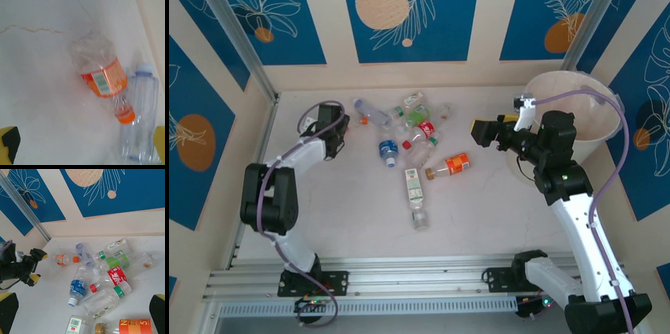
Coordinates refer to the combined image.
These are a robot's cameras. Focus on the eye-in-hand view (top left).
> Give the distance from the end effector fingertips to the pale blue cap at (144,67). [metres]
Around 0.206 metres, I'd say.
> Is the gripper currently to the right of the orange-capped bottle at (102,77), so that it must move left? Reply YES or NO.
NO
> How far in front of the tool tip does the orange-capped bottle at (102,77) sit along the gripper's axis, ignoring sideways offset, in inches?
I'd say 3.3 inches.
